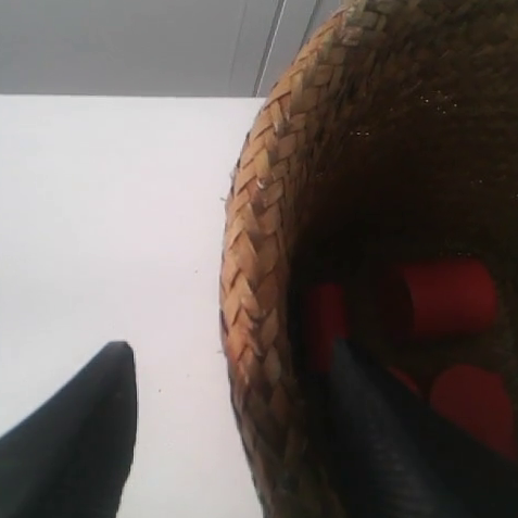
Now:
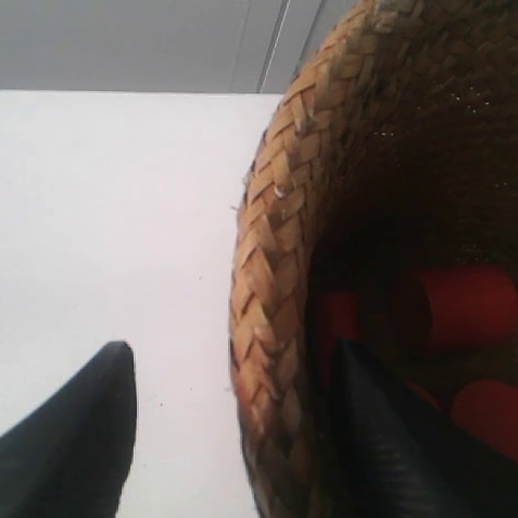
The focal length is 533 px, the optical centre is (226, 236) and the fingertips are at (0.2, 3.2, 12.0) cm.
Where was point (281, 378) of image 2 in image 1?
[264, 340]
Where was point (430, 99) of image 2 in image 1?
[401, 101]
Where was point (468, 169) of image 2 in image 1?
[444, 167]
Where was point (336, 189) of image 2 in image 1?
[316, 183]
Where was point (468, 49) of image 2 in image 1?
[432, 56]
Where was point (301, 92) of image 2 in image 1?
[278, 99]
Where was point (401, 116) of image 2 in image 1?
[374, 117]
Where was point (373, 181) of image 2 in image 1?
[355, 178]
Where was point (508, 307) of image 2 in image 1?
[488, 299]
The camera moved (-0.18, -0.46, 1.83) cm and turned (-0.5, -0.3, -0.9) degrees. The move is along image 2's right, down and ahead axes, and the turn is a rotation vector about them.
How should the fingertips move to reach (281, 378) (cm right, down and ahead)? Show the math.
Match in image 1: (264, 340)
Lens distortion: small
With the camera's turn undone = (264, 340) rotated by (0.5, 0.3, 0.9) degrees = (265, 336)
Shift in y = 336 - 378 = -42 px
Pixels from centre = 336 - 236 = 100 px
Depth = (focal length * move down - pixels from centre * move ahead) / shift = (533 * (-0.46) - 100 * 1.83) / (-42) = (-245.18 - 183) / (-42) = -428.18 / (-42) = 10.2 cm
Right of the camera = (x - centre x) * depth / focal length = (281 - 226) * 10.2 / 533 = 1.1 cm
Down from the camera = (y - centre y) * depth / focal length = (378 - 236) * 10.2 / 533 = 2.7 cm
From the fingertips = (right, down, depth) - fingertips = (1.1, 2.7, 10.2) - (0.2, 3.2, 12.0) = (0.9, -0.5, -1.8) cm
Between the fingers? maybe
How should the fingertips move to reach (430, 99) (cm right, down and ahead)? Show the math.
Match in image 1: (401, 101)
Lens distortion: small
With the camera's turn undone = (401, 101) rotated by (0.5, 0.3, 0.9) degrees = (407, 99)
Shift in x = 407 - 430 = -23 px
Pixels from centre = 407 - 226 = 181 px
Depth = (focal length * move right - pixels from centre * move ahead) / shift = (533 * (-0.18) - 181 * 1.83) / (-23) = (-95.94 - 331.23) / (-23) = -427.17 / (-23) = 18.6 cm
Right of the camera = (x - centre x) * depth / focal length = (430 - 226) * 18.6 / 533 = 7.1 cm
Down from the camera = (y - centre y) * depth / focal length = (99 - 236) * 18.6 / 533 = -4.8 cm
From the fingertips = (right, down, depth) - fingertips = (7.1, -4.8, 18.6) - (0.2, 3.2, 12.0) = (6.9, -8.0, 6.6) cm
Between the fingers? no
